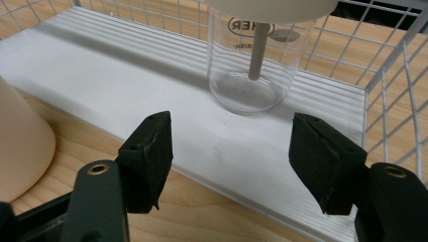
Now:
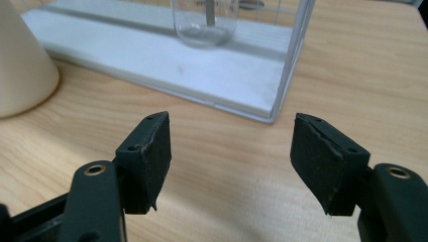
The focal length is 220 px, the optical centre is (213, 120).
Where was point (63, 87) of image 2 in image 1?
[60, 158]
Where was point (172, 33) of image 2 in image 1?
[203, 84]
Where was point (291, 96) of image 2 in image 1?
hidden
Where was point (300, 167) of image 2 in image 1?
on the gripper
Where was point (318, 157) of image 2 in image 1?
on the gripper
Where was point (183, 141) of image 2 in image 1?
out of view
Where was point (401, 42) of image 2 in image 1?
out of view
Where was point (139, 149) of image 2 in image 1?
on the gripper
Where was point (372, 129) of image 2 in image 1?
out of view
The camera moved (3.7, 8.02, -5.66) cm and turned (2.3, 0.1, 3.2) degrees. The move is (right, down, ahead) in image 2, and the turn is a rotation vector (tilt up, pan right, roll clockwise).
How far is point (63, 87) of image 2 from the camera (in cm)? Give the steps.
In image 1: (60, 158)
Lens distortion: small
Corrected for the turn = (60, 158) rotated by (-2.3, -0.1, -3.2) degrees = (61, 176)
Disparity in y = 176 − 87 = 89 px
Pixels from centre = 176 − 120 = 56 px
Depth = (focal length × move down − pixels from centre × move ahead) ÷ disparity = (220 × 8.02 − 56 × (-5.66)) ÷ 89 = (1764.4 − (-316.96)) ÷ 89 = 2081.36 ÷ 89 = 23.4 cm
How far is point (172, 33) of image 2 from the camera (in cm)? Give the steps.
In image 1: (203, 84)
Lens distortion: small
Corrected for the turn = (203, 84) rotated by (-2.3, -0.1, -3.2) degrees = (201, 94)
Disparity in y = 94 − 33 = 61 px
Pixels from centre = 94 − 120 = -26 px
Depth = (focal length × move down − pixels from centre × move ahead) ÷ disparity = (220 × 8.02 − (-26) × (-5.66)) ÷ 61 = (1764.4 − 147.16) ÷ 61 = 1617.24 ÷ 61 = 26.5 cm
